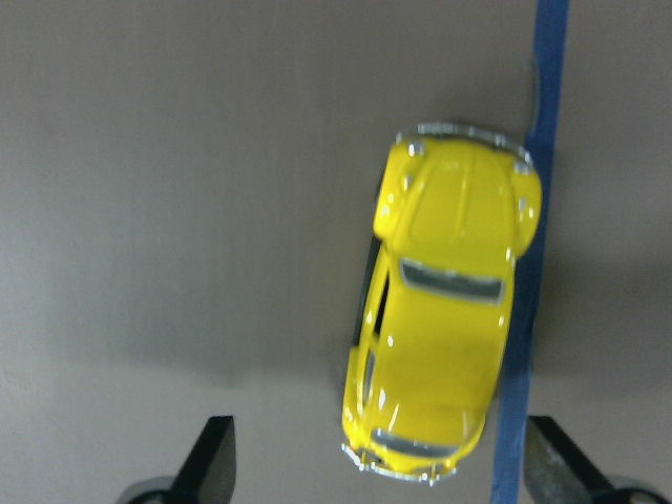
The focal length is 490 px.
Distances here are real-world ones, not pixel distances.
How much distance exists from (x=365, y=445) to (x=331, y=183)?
86 mm

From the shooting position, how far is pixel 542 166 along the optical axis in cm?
16.1

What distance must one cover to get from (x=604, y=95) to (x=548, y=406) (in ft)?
0.357

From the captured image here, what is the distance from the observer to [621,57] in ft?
0.504

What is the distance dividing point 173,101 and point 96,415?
12.1 centimetres

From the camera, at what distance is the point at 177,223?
171 mm

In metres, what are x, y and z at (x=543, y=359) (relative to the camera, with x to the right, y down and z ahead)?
(0.073, 0.038, 0.173)

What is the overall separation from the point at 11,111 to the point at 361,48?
0.122m

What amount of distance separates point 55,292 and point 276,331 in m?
0.082

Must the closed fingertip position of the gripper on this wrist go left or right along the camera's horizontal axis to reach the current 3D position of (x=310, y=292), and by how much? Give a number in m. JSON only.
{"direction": "left", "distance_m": 0.023}

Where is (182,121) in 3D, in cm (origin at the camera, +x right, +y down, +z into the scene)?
(-5.3, -4.5, 16.4)

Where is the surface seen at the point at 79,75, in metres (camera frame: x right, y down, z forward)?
(-0.087, -0.060, 0.163)

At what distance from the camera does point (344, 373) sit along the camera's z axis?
0.178 metres

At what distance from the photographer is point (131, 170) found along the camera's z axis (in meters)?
0.168

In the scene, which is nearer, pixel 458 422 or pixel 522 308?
pixel 458 422

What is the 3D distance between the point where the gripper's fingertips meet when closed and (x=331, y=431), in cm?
2.8

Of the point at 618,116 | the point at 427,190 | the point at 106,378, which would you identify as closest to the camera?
the point at 427,190

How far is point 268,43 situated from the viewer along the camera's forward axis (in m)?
0.158

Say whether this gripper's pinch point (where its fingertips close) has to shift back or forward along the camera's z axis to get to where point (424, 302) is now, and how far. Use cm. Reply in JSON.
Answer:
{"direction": "back", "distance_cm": 2.3}

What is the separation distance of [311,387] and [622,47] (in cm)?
15.4

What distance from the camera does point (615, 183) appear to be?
16.1cm

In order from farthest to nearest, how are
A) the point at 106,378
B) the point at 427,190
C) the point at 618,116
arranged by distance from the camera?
the point at 106,378 → the point at 618,116 → the point at 427,190

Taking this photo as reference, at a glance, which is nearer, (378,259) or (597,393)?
(378,259)

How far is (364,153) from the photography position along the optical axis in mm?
163

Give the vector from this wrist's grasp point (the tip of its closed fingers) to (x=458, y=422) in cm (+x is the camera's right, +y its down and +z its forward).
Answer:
(2.2, -0.9, -1.9)

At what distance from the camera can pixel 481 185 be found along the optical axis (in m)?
0.136
